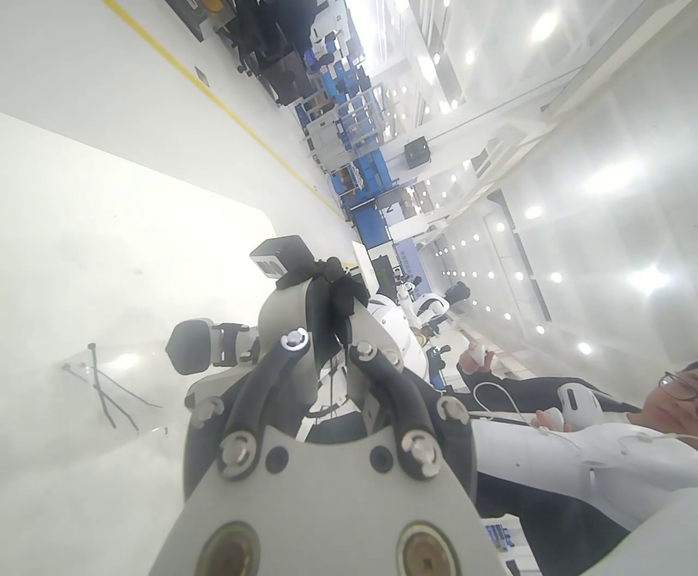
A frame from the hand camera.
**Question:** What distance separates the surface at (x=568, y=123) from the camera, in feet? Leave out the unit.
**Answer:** 14.5

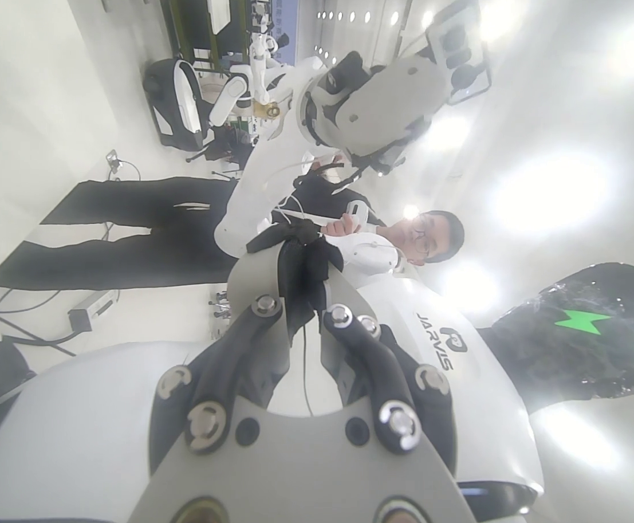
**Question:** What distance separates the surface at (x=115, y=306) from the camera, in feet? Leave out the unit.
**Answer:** 5.2

